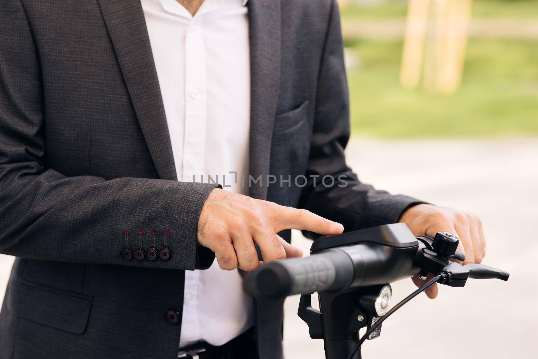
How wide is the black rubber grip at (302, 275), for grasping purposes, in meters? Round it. approx. 0.03 meters
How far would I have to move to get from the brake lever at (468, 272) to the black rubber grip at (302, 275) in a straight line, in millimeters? approx. 276 millimeters
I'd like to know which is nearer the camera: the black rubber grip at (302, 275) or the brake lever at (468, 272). the black rubber grip
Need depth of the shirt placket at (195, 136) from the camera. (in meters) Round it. approx. 1.24 meters
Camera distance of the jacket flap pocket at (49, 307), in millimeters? approx. 1210 millimeters
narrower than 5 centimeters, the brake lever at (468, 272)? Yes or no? yes
